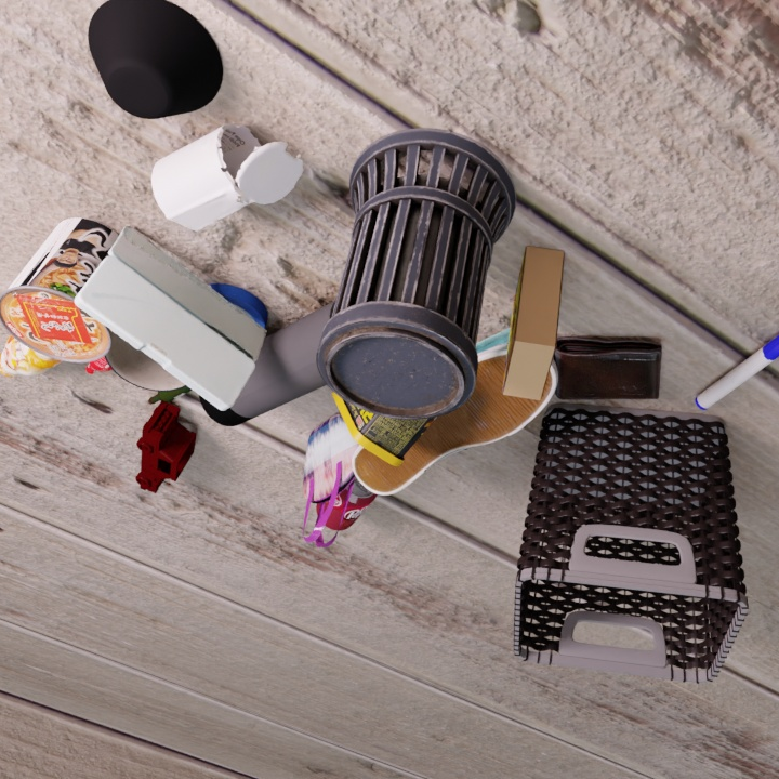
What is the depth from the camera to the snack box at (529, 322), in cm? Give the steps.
Opposite edges: (544, 247), (524, 399)
True span across the view ≈ 15.5 cm
Apparent span = √((544 - 524)² + (399 - 247)²) = 153 px
Focal length ≈ 990 px
Distance = focal length · true span / apparent span = 990 · 15.5 / 153 = 100.3 cm
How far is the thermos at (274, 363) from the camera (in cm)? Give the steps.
Opposite edges: (210, 416), (330, 305)
True span across the view ≈ 19.4 cm
Apparent span = √((330 - 210)² + (416 - 305)²) = 163 px
Distance = focal length · true span / apparent span = 990 · 19.4 / 163 = 117.8 cm
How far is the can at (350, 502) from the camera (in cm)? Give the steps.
Opposite edges: (357, 481), (317, 524)
True span across the view ≈ 8.5 cm
Apparent span = √((357 - 317)² + (524 - 481)²) = 59 px
Distance = focal length · true span / apparent span = 990 · 8.5 / 59 = 142.6 cm
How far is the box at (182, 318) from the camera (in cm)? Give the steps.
Opposite edges: (99, 263), (251, 376)
True span across the view ≈ 20.3 cm
Apparent span = √((251 - 99)² + (376 - 263)²) = 189 px
Distance = focal length · true span / apparent span = 990 · 20.3 / 189 = 106.3 cm
